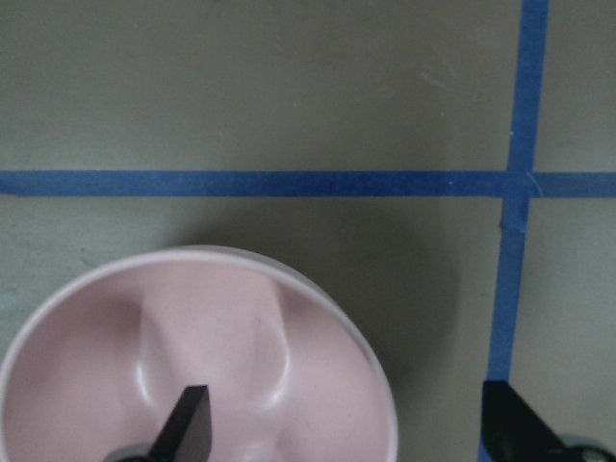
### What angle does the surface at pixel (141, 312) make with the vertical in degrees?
About 49 degrees.

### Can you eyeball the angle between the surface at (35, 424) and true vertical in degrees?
About 14 degrees.

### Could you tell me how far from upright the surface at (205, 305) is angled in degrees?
About 83 degrees.

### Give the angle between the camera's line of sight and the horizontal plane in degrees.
About 77 degrees.

